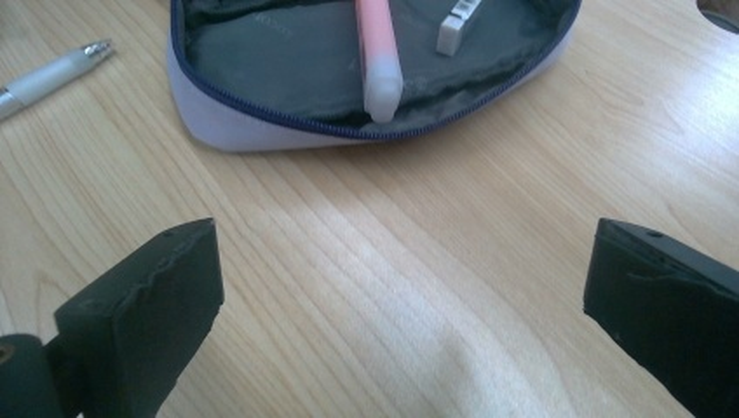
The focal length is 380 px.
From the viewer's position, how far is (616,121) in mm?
206

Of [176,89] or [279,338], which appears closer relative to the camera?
[279,338]

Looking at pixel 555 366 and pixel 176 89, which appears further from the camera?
pixel 176 89

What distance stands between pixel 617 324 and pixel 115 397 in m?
0.090

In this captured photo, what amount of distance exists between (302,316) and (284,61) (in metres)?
0.133

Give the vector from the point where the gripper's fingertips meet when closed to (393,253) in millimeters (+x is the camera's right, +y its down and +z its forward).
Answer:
(2, 13, 51)

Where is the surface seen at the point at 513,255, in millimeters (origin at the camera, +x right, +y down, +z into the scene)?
(63, 21, 165)

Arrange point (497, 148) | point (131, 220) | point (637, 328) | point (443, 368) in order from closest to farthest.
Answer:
point (637, 328) < point (443, 368) < point (131, 220) < point (497, 148)

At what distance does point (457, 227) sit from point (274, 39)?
5.65 inches

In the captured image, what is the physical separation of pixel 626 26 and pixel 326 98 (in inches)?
8.15

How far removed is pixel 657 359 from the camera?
0.224ft

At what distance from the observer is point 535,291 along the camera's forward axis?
15.8 centimetres

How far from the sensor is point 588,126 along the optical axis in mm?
203

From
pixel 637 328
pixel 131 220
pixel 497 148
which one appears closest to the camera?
pixel 637 328

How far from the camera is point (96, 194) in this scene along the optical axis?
0.551ft

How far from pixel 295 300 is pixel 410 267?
49 mm

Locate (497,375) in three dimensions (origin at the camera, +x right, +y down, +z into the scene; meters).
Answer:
(0.049, 0.063, 0.142)

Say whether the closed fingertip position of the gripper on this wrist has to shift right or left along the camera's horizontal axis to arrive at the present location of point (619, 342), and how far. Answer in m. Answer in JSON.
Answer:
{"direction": "right", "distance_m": 0.042}

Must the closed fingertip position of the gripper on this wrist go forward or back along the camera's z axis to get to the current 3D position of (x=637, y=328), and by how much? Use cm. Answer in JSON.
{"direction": "back", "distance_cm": 4.1}

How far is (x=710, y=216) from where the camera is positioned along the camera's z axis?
180 millimetres

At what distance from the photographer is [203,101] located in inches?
6.16

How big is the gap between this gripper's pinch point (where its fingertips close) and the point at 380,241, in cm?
5.3

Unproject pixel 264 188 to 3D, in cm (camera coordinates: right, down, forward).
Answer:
(-4.8, -0.9, 17.4)

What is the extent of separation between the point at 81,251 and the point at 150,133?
0.064 meters

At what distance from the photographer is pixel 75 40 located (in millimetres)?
213

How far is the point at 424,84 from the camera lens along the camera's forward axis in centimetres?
19.4

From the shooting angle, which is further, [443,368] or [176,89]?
[176,89]
